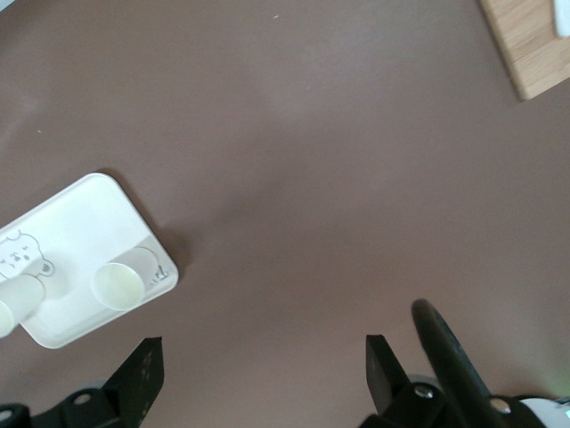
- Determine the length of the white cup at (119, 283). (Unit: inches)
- That's around 3.9 in.
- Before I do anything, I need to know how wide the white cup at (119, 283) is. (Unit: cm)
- Somewhere near 6.7 cm.
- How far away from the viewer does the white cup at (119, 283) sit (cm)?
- I'd say 49.7 cm.
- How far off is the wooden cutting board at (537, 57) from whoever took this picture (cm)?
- I'd say 43.9 cm.
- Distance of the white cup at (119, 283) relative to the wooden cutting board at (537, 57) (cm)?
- About 64.3 cm apart.
